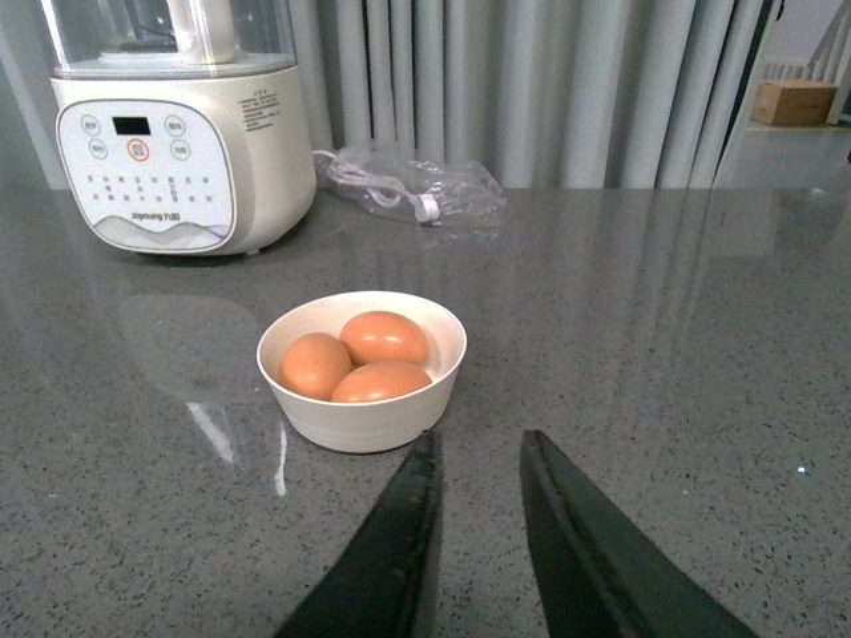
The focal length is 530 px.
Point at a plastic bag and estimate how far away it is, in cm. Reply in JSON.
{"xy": [394, 185], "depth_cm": 62.5}
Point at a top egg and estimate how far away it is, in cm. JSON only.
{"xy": [376, 335], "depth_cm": 31.7}
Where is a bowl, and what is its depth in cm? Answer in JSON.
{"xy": [362, 428], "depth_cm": 26.5}
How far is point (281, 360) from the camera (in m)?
0.301
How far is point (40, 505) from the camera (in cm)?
26.0
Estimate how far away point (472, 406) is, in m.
0.322
